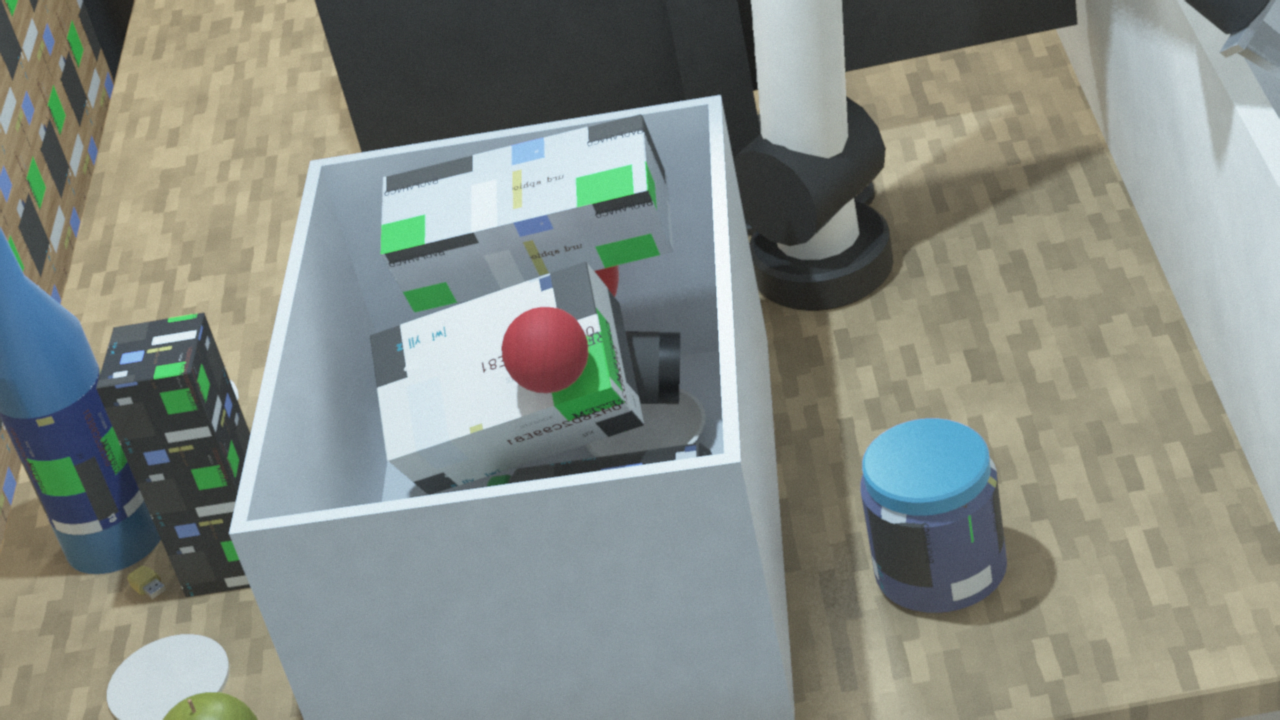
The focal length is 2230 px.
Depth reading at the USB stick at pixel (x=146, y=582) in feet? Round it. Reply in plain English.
Roughly 5 feet from the viewpoint.

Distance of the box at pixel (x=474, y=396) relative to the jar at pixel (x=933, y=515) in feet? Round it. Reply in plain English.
My estimate is 1 foot.

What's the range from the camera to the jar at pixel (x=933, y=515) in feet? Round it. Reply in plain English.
The depth is 5 feet.

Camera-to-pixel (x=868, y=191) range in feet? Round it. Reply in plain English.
Close to 6 feet.

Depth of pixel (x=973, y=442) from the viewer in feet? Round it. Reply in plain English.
Around 5 feet.

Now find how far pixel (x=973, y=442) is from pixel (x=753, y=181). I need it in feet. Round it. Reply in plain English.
They're about 1 foot apart.

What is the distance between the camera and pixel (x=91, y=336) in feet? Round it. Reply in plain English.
I'd estimate 6 feet.

